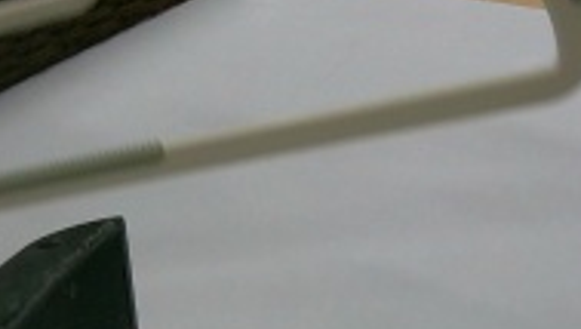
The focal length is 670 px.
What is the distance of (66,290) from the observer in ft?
0.260

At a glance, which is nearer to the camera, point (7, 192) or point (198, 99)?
point (7, 192)

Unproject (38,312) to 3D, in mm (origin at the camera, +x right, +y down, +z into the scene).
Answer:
(-26, 16, 74)

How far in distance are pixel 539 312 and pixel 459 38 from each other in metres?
0.239

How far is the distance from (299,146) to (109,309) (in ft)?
0.871

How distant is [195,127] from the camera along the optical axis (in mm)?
408

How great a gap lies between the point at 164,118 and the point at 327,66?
0.108m

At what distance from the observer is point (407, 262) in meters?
0.279

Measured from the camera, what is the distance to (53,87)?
0.487 metres

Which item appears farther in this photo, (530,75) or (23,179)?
(23,179)

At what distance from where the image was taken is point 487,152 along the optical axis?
33.1 centimetres

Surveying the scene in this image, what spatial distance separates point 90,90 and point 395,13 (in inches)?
8.58

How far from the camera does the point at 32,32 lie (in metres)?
0.494

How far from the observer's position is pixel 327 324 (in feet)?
0.856

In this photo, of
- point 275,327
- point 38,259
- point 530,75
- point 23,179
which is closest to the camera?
point 38,259

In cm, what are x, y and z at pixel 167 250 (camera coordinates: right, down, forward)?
(-5.5, 4.0, 31.8)

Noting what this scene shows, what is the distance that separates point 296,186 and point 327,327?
9.6cm

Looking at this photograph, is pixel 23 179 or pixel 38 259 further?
pixel 23 179

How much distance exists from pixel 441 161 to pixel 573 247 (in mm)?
87

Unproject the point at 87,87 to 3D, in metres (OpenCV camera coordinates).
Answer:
(-0.135, -0.051, 0.478)

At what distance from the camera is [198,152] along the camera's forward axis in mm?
366

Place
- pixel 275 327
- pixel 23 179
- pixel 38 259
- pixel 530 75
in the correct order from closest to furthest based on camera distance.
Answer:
pixel 38 259, pixel 275 327, pixel 530 75, pixel 23 179

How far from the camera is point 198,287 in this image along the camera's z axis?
294 millimetres
